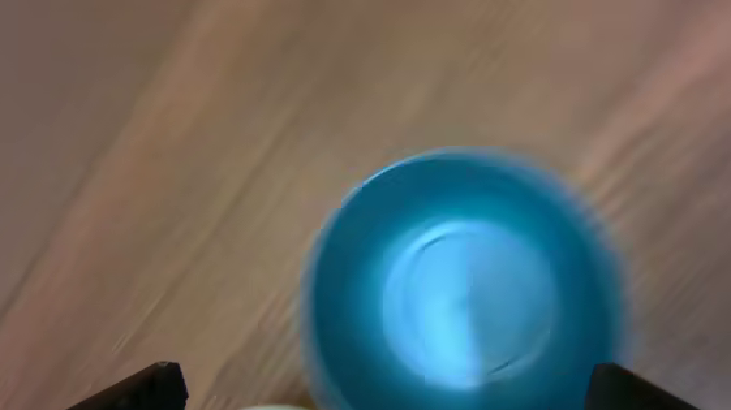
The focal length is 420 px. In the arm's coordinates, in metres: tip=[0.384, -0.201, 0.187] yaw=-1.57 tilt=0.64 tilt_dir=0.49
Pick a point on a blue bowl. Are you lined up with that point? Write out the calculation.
Blue bowl: pixel (461, 306)
Going straight down, the gripper lands at: (477, 324)
Offset right in the picture ≈ -0.010 m
Offset up in the picture ≈ 0.011 m
Picture right, in the arm's axes = (cos(yaw), sin(yaw)) = (cos(-1.57), sin(-1.57)) = (0.001, -1.000)
Picture up, in the arm's axes = (-sin(yaw), cos(yaw)) = (1.000, 0.001)
Move = offset right × picture right + offset up × picture up = -0.010 × (0.001, -1.000) + 0.011 × (1.000, 0.001) = (0.011, 0.010) m
New position = tip + move = (0.384, -0.201) + (0.011, 0.010) = (0.395, -0.191) m
Length of the move = √(0.011² + 0.010²) = 0.015 m
Lined up (within 0.02 m)? 0.015 < 0.02, so yes
